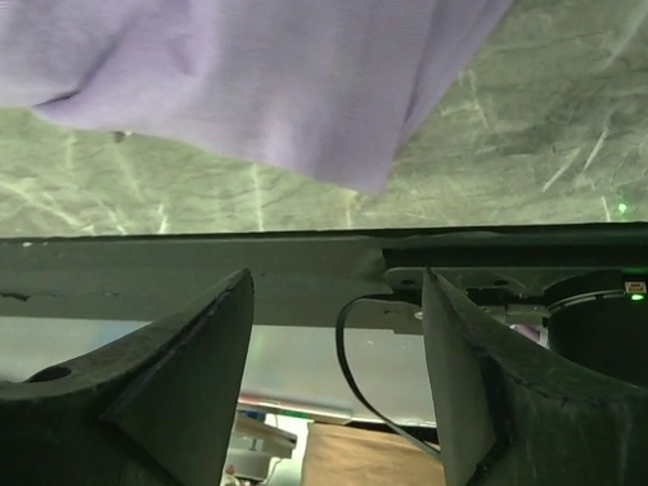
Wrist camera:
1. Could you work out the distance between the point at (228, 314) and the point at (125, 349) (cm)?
Just about 3.2 cm.
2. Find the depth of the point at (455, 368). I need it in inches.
The depth is 3.7 in.
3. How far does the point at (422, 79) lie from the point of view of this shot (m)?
Approximately 0.128 m.
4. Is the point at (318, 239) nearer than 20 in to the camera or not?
Yes.
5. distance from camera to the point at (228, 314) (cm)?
Somewhere near 12.0 cm.
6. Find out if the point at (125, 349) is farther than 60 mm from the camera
Yes.
